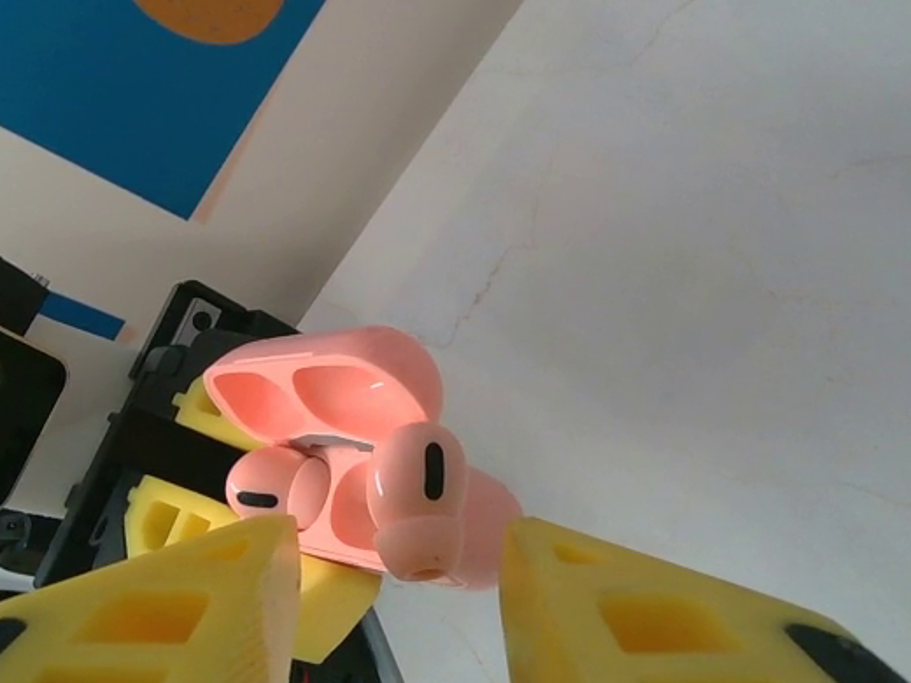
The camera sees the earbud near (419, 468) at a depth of 0.097 metres.
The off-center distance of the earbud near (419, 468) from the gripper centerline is 0.003 metres right.
